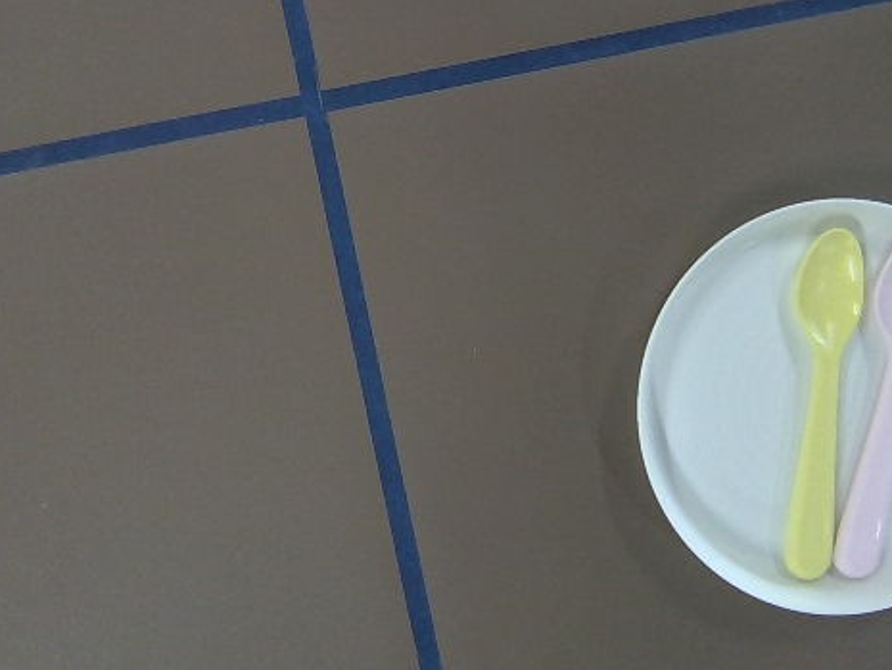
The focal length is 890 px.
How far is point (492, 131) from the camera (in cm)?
40.5
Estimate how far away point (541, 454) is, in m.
0.41
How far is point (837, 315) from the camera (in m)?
0.40
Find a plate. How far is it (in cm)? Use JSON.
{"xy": [726, 361], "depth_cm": 40.8}
